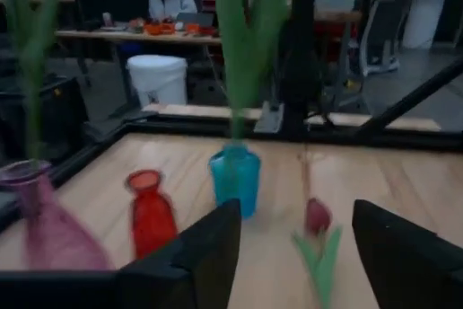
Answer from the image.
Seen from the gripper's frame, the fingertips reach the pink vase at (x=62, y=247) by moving two hundred nine millimetres to the left, one hundred nine millimetres down and one hundred twenty-eight millimetres forward.
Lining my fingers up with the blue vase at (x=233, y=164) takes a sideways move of sixty-four millimetres to the left.
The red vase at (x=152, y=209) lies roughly two hundred thirty-two millimetres from the fingertips.
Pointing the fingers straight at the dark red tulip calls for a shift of forty-five millimetres to the right and one hundred thirty-seven millimetres down.
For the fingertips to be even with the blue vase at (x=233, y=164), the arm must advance two hundred fifty-four millimetres.
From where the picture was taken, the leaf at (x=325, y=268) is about three hundred thirty-two millimetres away.
